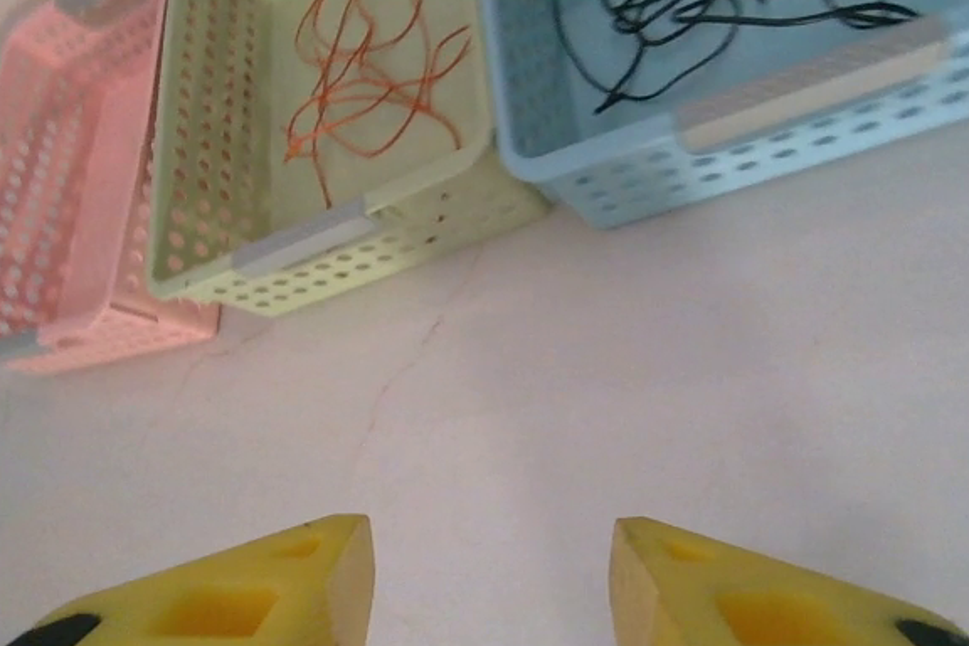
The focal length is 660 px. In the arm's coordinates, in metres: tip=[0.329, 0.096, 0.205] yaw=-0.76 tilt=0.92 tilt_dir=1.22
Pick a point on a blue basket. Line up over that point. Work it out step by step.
Blue basket: pixel (798, 100)
Going straight down, the gripper lands at: (721, 551)
Offset right in the picture ≈ 0.052 m
Offset up in the picture ≈ 0.135 m
Picture right, in the arm's axes = (cos(yaw), sin(yaw)) = (cos(-0.76), sin(-0.76)) = (0.725, -0.689)
Picture up, in the arm's axes = (-sin(yaw), cos(yaw)) = (0.689, 0.725)
Move = offset right × picture right + offset up × picture up = 0.052 × (0.725, -0.689) + 0.135 × (0.689, 0.725) = (0.131, 0.062) m
Target = tip + move = (0.329, 0.096) + (0.131, 0.062) = (0.460, 0.158) m
Length of the move = √(0.131² + 0.062²) = 0.145 m
Lined up to begin with (within 0.02 m)? 0.145 ≥ 0.02, so no
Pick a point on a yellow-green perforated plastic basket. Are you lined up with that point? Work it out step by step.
Yellow-green perforated plastic basket: pixel (222, 184)
Going straight down, the gripper lands at: (721, 551)
Offset right in the picture ≈ -0.265 m
Offset up in the picture ≈ 0.213 m
Picture right, in the arm's axes = (cos(yaw), sin(yaw)) = (cos(-0.76), sin(-0.76)) = (0.725, -0.689)
Picture up, in the arm's axes = (-sin(yaw), cos(yaw)) = (0.689, 0.725)
Move = offset right × picture right + offset up × picture up = -0.265 × (0.725, -0.689) + 0.213 × (0.689, 0.725) = (-0.045, 0.337) m
Target = tip + move = (0.329, 0.096) + (-0.045, 0.337) = (0.284, 0.433) m
Length of the move = √((-0.045)² + 0.337²) = 0.340 m
Lined up (within 0.02 m)? 0.340 ≥ 0.02, so no
